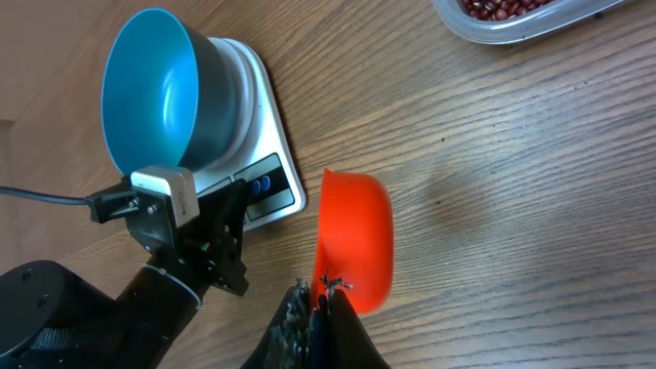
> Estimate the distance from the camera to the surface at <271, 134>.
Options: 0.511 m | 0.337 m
0.337 m
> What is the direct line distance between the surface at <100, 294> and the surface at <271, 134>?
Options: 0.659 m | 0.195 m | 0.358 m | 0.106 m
0.195 m
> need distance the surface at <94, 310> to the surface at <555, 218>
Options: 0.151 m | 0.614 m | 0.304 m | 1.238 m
0.304 m
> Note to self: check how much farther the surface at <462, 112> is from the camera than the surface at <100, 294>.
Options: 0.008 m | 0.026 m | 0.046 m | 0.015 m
0.046 m
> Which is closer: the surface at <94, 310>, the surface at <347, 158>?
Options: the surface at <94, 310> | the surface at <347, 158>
the surface at <94, 310>
